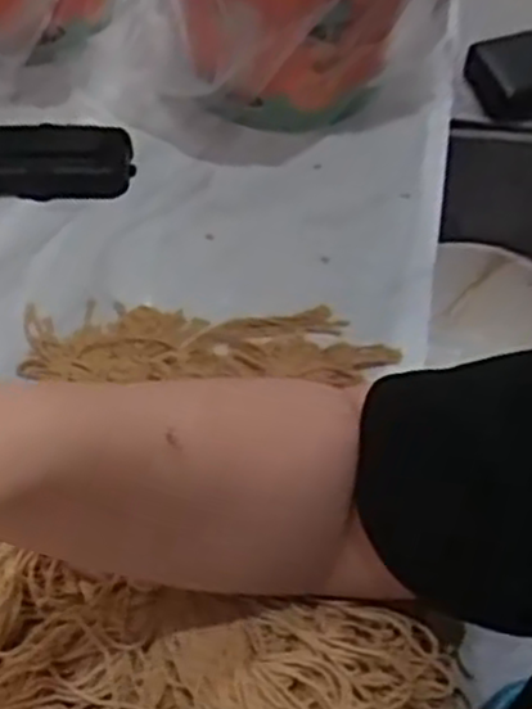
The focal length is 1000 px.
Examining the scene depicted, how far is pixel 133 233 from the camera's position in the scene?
61.6cm

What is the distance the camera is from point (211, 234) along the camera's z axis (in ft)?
2.044

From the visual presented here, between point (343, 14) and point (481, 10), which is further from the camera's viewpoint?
point (481, 10)

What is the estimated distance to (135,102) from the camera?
70.5 centimetres

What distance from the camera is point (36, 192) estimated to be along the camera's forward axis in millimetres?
631

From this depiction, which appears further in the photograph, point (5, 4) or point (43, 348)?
point (5, 4)

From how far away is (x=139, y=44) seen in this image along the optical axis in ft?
2.125

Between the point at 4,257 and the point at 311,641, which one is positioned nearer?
the point at 311,641

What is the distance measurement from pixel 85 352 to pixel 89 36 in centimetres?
26.3

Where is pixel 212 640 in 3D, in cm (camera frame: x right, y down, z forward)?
(-2.2, 11.7, 39.9)

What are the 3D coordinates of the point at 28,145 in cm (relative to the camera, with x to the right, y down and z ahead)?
(-14.8, -12.8, 62.8)

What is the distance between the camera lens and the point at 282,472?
0.376m

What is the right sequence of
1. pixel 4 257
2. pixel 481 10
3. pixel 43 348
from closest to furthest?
pixel 43 348 → pixel 4 257 → pixel 481 10

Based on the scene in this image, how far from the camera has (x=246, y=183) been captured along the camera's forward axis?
0.654m

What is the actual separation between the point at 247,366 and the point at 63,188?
0.594ft

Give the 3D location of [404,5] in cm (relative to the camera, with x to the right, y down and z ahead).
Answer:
(7.6, -19.8, 62.7)

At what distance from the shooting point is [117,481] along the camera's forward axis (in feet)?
0.957

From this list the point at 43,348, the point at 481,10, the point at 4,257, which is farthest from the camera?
the point at 481,10

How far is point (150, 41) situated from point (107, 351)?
210 millimetres

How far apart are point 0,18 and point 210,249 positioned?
0.683 feet

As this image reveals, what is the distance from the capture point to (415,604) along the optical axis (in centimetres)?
42.9

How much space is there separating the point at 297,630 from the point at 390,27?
387 mm

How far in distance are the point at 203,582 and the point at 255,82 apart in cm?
36.2
